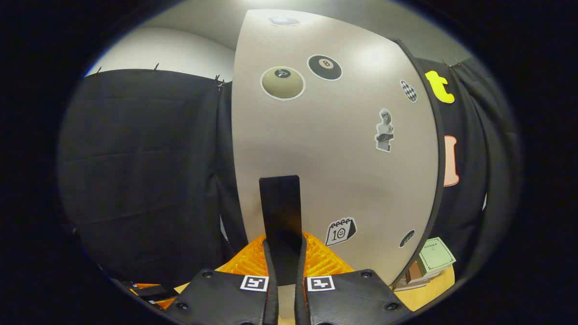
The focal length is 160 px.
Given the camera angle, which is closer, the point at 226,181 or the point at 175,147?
the point at 175,147

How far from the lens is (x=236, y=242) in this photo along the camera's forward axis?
1.095 meters

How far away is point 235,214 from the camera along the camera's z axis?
40.93 inches

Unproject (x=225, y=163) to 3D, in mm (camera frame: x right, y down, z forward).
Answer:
(-445, 3, 1035)

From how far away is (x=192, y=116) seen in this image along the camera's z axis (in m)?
0.934

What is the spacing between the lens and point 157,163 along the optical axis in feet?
2.288

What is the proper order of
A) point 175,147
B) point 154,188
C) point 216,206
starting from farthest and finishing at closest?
point 216,206 → point 175,147 → point 154,188

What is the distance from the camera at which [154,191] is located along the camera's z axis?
2.155 ft

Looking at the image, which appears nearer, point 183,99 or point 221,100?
point 183,99

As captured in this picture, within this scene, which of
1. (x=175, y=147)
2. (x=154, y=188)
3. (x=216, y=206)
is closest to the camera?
(x=154, y=188)

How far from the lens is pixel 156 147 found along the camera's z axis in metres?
0.691

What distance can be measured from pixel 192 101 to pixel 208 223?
1.038 meters

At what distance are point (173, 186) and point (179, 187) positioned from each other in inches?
1.57

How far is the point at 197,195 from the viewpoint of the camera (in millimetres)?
904

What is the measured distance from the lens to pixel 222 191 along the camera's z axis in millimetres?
1044

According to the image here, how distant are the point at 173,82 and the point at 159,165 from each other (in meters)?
0.695

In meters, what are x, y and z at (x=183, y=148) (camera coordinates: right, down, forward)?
(-0.703, -0.114, 0.867)

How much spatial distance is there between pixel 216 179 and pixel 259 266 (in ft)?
3.616

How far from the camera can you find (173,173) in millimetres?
784

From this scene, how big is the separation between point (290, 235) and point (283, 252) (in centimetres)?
1.9

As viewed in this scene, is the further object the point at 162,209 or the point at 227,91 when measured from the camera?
the point at 227,91

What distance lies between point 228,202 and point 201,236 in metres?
0.371

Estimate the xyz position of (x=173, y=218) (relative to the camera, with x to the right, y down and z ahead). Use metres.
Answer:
(-0.735, 0.394, 0.726)
